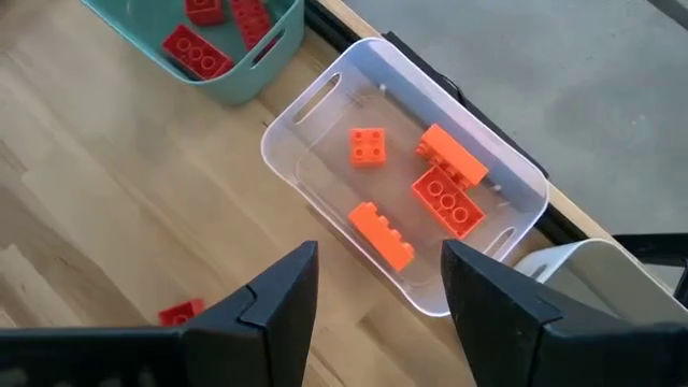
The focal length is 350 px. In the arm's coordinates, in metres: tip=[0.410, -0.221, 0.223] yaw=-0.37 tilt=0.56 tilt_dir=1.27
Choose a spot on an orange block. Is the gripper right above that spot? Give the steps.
Orange block: pixel (383, 237)
Spot straight below the gripper: (372, 261)
Error right in the picture ≈ 0.009 m
Error up in the picture ≈ 0.020 m
Picture right, in the arm's axes = (cos(yaw), sin(yaw)) = (cos(-0.37), sin(-0.37)) = (0.932, -0.362)
Picture up, in the arm's axes = (-sin(yaw), cos(yaw)) = (0.362, 0.932)
Move = error right · picture right + error up · picture up = 0.009 · (0.932, -0.362) + 0.020 · (0.362, 0.932) = (0.016, 0.015) m
Goal = tip + move = (0.410, -0.221) + (0.016, 0.015) = (0.426, -0.206) m
Length of the move = √(0.016² + 0.015²) = 0.022 m
Lined up (within 0.02 m)? 0.022 ≥ 0.02, so no
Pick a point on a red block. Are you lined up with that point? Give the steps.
Red block: pixel (206, 63)
Spot straight below the gripper: (372, 261)
Error right in the picture ≈ -0.163 m
Error up in the picture ≈ 0.192 m
Picture right, in the arm's axes = (cos(yaw), sin(yaw)) = (cos(-0.37), sin(-0.37)) = (0.932, -0.362)
Picture up, in the arm's axes = (-sin(yaw), cos(yaw)) = (0.362, 0.932)
Move = error right · picture right + error up · picture up = -0.163 · (0.932, -0.362) + 0.192 · (0.362, 0.932) = (-0.082, 0.238) m
Goal = tip + move = (0.410, -0.221) + (-0.082, 0.238) = (0.328, 0.017) m
Length of the move = √((-0.082)² + 0.238²) = 0.252 m
Lined up (within 0.02 m)? 0.252 ≥ 0.02, so no
